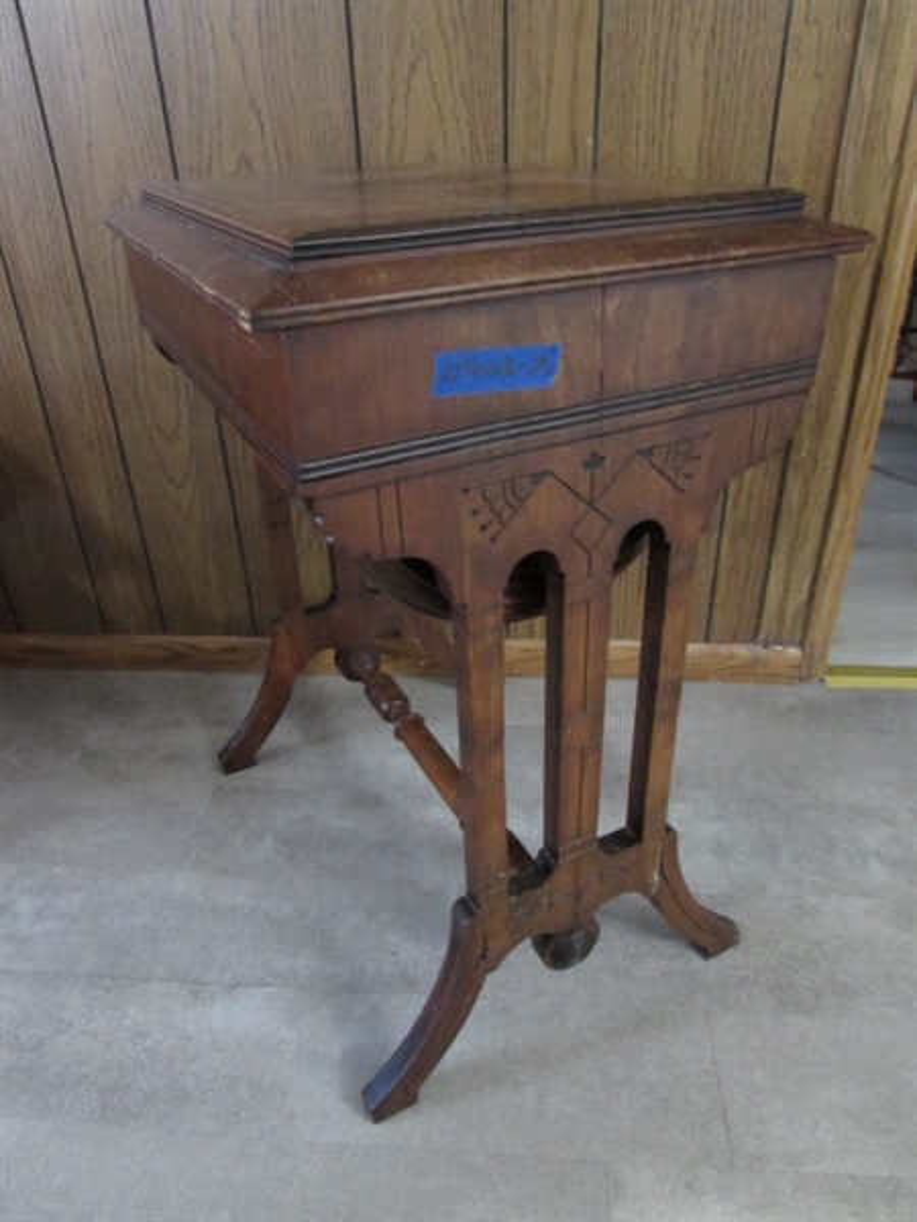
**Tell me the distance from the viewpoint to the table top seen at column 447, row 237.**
around 82 cm

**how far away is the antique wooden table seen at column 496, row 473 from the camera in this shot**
around 89 cm

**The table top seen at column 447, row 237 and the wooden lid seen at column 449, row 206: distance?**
around 9 cm

